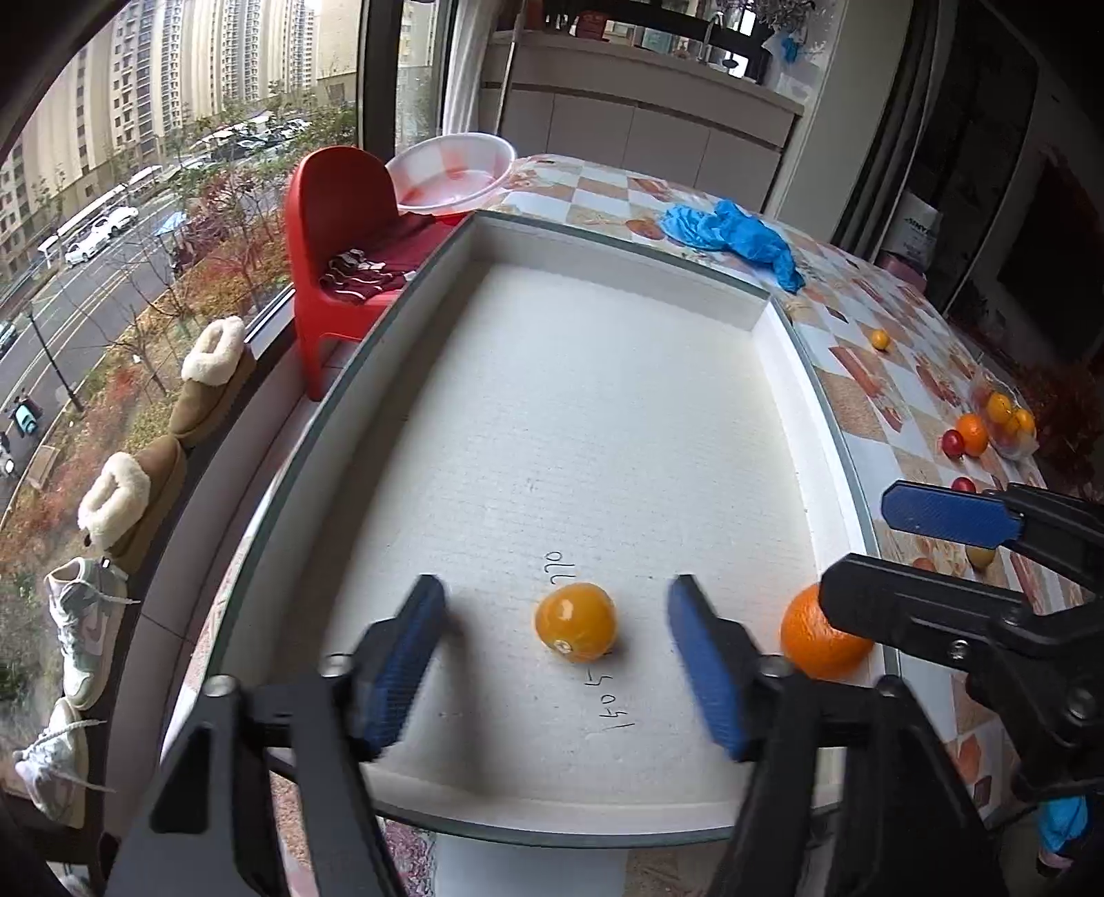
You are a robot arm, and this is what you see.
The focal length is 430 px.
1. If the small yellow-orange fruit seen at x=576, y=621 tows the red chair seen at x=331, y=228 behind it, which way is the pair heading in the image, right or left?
Right.
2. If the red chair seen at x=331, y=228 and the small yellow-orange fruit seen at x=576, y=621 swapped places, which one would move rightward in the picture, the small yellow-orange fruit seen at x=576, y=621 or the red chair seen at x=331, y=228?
The red chair.
